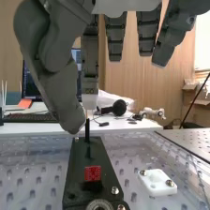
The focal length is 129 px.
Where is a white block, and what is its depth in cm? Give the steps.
Location: (158, 183)
Opposite edges: (141, 184), (172, 181)
Apparent size = √((172 - 141)² + (184 - 181)²) = 31 px
Physical size ≈ 4.1 cm
Distance = focal length · physical size / apparent size = 129 · 4.1 / 31 = 17.1 cm
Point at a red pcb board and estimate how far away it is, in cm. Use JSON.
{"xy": [93, 173], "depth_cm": 16.1}
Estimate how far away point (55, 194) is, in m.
0.16
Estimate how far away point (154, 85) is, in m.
2.88
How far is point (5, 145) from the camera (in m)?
0.29
